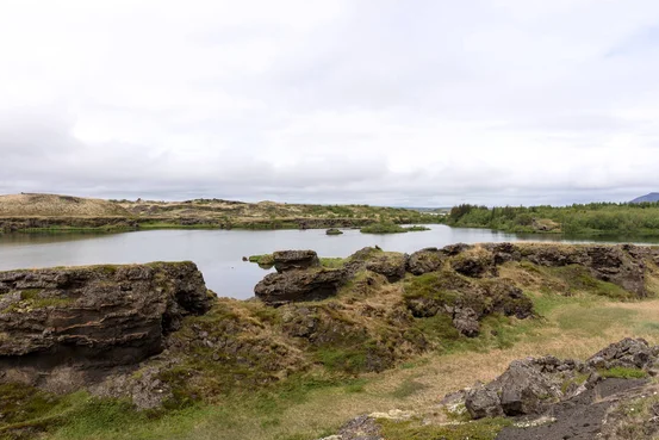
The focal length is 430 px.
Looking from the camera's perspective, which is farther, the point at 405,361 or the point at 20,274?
the point at 405,361

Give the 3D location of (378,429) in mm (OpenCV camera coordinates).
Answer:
(2019, 8720, 17712)

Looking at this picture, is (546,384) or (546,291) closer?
(546,384)

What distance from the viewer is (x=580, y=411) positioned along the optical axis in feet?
47.5

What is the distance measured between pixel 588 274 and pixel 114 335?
2184 inches

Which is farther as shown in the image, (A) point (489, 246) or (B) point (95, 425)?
(A) point (489, 246)

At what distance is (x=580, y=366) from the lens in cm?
2116

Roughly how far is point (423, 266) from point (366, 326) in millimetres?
15594

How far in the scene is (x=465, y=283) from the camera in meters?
43.3

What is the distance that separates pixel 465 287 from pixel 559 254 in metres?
23.5

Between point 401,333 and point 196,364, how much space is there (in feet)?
52.4

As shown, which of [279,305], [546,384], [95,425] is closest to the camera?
[546,384]

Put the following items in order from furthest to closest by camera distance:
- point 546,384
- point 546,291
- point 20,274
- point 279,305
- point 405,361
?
point 546,291
point 279,305
point 405,361
point 20,274
point 546,384

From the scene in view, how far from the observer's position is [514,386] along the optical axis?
16759 mm

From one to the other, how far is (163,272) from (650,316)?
4457cm

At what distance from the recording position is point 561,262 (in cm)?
5800

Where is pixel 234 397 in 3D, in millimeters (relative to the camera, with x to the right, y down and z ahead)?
(-5648, 10523, 25025)

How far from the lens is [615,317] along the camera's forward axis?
1627 inches

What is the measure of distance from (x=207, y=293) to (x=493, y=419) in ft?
78.2

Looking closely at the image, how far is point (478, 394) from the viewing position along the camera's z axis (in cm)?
1788

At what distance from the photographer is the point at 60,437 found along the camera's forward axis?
66.9 feet

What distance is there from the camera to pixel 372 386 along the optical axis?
2720 cm

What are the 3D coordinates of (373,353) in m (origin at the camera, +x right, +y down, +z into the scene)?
(3.16, 9.64, 30.76)
